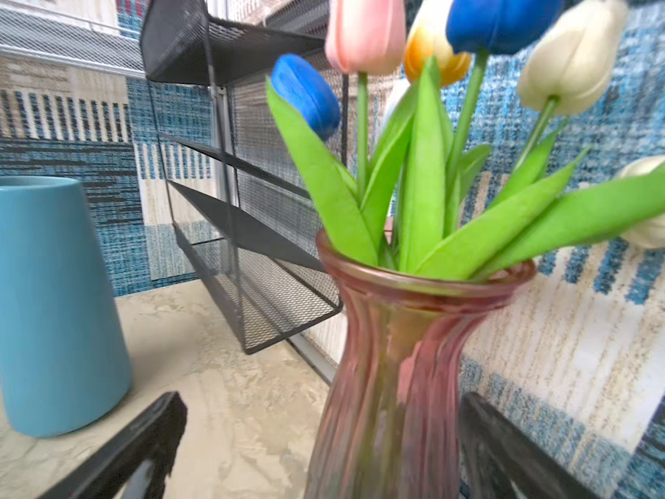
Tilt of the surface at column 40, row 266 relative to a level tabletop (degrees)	87
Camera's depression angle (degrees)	19
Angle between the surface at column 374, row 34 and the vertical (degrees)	10
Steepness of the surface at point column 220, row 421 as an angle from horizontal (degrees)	0
